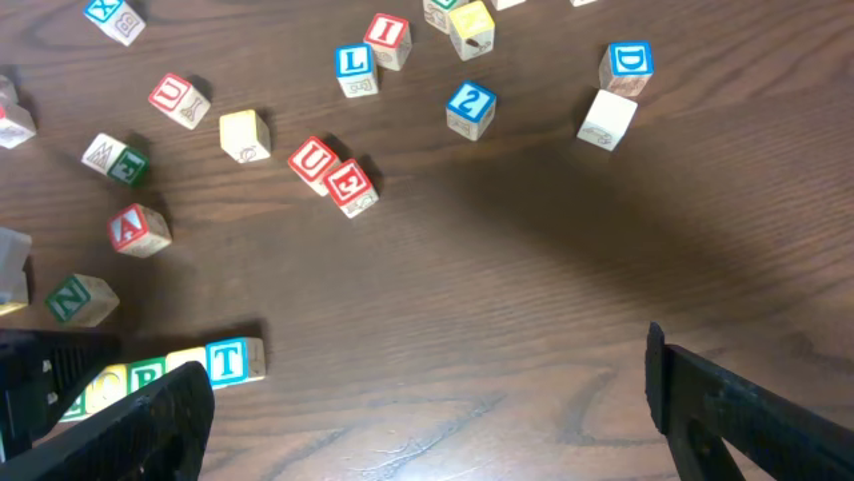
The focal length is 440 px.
the red-lettered cube seen at (x=348, y=185) lateral offset: 5.8 cm left
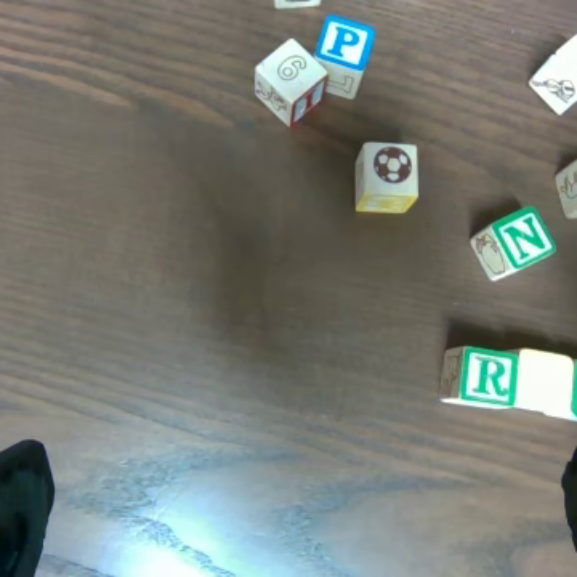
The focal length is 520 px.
the pale yellow-faced cube seen at (x=387, y=161) lateral offset: 4.6 cm right
